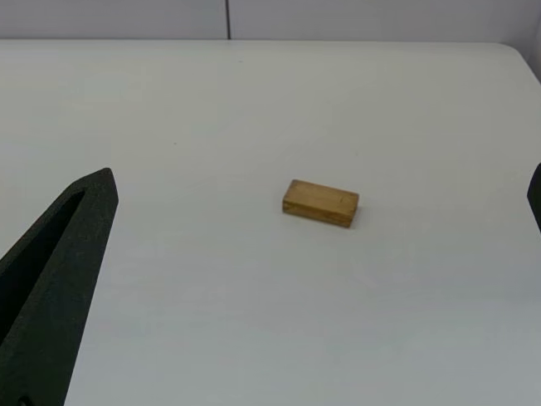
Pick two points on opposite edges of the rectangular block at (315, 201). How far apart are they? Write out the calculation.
Physical size: about 6.0 cm
Edge pixels: (284, 194), (356, 212)
Apparent size = sqrt((356 - 284)^2 + (212 - 194)^2) = 74 px
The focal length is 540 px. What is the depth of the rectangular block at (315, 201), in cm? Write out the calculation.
Depth = focal length * physical size / apparent size = 540 * 6.0 / 74 = 43.8 cm
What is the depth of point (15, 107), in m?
0.58
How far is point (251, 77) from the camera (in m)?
0.62
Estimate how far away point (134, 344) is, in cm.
34.7
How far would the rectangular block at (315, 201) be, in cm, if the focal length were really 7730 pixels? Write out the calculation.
Depth = focal length * physical size / apparent size = 7730 * 6.0 / 74 = 626.8 cm
